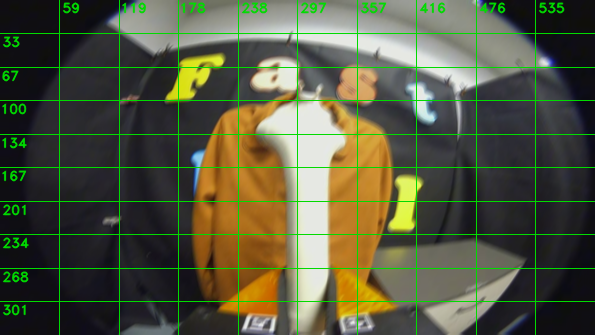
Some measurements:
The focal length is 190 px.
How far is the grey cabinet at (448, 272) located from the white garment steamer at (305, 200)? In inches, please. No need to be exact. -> 19 inches.
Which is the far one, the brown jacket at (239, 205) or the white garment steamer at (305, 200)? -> The brown jacket.
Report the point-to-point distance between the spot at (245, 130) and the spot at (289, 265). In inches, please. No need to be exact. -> 14 inches.
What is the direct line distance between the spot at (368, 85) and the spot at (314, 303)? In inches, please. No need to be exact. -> 40 inches.
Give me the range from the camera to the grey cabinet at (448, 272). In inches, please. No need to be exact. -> 12 inches.
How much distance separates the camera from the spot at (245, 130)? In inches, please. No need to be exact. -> 16 inches.
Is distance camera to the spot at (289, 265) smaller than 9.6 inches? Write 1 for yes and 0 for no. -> 1
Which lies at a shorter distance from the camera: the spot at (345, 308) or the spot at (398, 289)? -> The spot at (345, 308).
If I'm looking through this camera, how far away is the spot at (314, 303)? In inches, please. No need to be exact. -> 4 inches.
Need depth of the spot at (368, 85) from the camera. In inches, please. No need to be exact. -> 34 inches.
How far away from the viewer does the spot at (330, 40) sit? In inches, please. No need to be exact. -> 35 inches.
